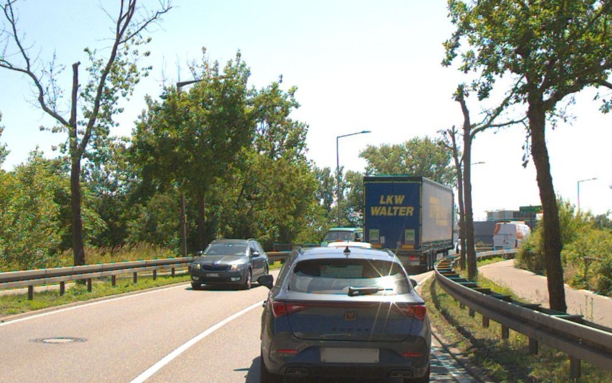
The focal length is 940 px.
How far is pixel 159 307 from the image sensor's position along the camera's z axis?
20393 mm

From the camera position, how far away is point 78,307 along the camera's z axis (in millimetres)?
20078

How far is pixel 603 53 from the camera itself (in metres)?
14.0

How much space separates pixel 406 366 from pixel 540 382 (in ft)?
5.50

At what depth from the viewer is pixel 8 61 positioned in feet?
78.3

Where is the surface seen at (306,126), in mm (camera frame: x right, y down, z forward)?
(31, -4000, 61298)

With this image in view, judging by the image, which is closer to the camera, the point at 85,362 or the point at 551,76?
the point at 85,362

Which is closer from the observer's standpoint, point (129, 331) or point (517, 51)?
point (517, 51)

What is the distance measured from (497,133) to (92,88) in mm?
10878

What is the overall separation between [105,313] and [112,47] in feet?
33.0

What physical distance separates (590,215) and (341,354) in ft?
90.0

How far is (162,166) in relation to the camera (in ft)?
125

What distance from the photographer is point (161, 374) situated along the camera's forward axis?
34.4 ft

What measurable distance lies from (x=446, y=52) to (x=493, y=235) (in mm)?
62229

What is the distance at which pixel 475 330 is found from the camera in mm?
14475

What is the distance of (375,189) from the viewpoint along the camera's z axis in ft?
133

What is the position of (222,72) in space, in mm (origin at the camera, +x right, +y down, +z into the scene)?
(-3277, -4436, 37035)

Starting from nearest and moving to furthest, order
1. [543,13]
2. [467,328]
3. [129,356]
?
1. [129,356]
2. [543,13]
3. [467,328]

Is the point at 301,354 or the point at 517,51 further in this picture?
the point at 517,51

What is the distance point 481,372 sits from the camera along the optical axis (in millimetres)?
10817

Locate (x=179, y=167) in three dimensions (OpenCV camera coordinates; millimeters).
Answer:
(-4903, -896, 36367)

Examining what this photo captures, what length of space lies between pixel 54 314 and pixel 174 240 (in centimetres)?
2895

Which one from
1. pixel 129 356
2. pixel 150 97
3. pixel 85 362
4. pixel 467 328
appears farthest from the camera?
pixel 150 97
